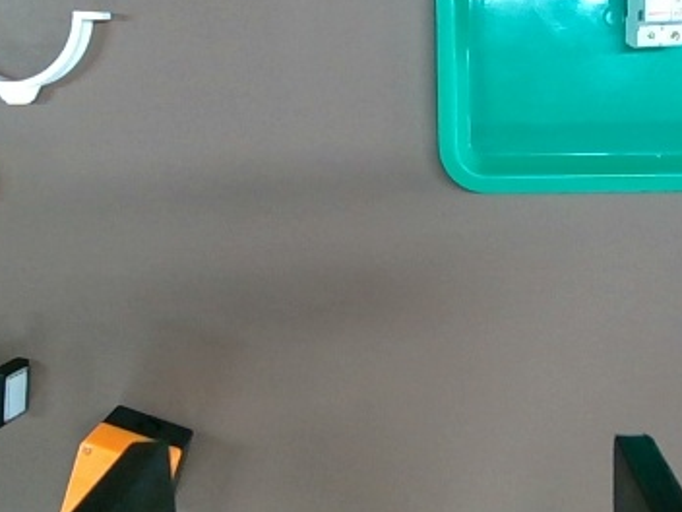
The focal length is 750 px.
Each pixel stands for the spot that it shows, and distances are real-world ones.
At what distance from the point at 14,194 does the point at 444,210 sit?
357mm

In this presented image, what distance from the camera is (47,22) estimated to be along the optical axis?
2.021ft

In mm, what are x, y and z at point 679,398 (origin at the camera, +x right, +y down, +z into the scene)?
(282, 120, 608)

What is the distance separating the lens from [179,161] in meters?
0.628

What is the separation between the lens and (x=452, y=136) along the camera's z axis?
56.4 centimetres

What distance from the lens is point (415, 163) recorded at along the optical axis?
1.950 ft

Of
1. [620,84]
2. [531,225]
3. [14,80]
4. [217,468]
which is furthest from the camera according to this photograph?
[217,468]

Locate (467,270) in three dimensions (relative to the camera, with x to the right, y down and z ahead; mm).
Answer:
(104, 12, 610)

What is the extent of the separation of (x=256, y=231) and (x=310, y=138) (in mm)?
90

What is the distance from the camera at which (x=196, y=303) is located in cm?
65.7

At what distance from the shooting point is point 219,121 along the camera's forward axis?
613 millimetres

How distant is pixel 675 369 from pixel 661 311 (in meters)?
0.052

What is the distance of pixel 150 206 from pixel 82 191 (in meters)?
0.058

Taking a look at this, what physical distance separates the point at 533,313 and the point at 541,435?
0.109 m

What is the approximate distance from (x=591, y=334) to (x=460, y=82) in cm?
23.4

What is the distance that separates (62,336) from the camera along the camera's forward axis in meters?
0.685

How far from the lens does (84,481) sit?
0.640m

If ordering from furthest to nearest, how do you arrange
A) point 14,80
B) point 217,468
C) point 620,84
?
1. point 217,468
2. point 14,80
3. point 620,84

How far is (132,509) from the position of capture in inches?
5.55

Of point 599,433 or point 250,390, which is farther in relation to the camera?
point 250,390

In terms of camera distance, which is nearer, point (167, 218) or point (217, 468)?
point (167, 218)

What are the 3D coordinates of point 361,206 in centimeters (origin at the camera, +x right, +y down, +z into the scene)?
(1.8, -4.1, 61.1)

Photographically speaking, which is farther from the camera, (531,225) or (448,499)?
(448,499)
